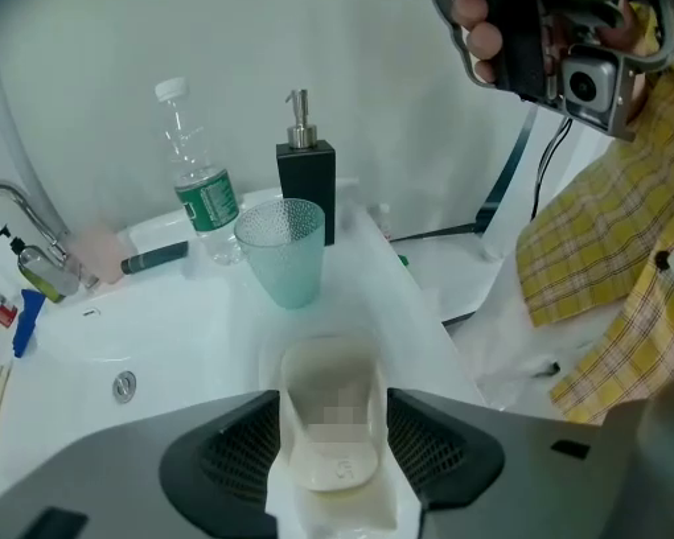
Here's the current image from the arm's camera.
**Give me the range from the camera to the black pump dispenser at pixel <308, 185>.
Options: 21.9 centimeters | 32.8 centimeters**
21.9 centimeters

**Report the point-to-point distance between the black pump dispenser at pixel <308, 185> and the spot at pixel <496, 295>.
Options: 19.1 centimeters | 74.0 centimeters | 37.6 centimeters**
37.6 centimeters

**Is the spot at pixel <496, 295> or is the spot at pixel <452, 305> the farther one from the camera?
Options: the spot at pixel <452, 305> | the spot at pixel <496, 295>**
the spot at pixel <452, 305>

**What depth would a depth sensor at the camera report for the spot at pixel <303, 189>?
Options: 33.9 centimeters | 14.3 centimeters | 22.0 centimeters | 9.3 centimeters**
22.0 centimeters

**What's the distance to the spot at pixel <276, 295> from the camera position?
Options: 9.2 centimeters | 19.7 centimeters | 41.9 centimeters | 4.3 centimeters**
19.7 centimeters

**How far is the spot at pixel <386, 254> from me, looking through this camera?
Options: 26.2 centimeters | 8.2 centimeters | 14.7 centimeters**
26.2 centimeters

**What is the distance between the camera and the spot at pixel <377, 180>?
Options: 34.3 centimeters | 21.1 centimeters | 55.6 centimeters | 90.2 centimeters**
55.6 centimeters

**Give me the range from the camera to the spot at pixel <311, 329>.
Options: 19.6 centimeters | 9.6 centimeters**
19.6 centimeters

